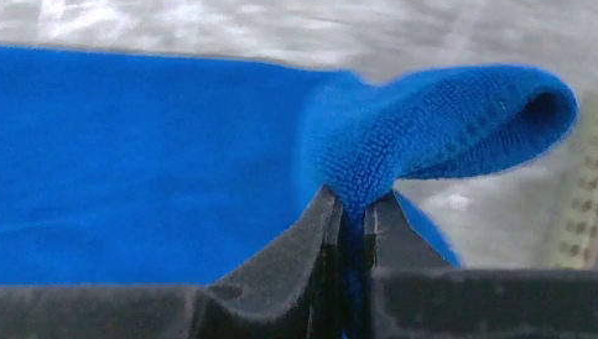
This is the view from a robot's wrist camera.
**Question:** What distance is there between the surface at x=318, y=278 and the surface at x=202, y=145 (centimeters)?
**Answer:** 24.2

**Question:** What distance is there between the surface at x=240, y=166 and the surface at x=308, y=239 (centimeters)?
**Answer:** 22.1

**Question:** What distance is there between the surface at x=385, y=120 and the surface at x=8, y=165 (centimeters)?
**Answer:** 23.6

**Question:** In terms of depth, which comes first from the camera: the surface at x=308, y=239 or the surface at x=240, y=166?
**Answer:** surface at x=308, y=239

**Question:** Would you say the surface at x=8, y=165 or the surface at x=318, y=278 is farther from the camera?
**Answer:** surface at x=8, y=165

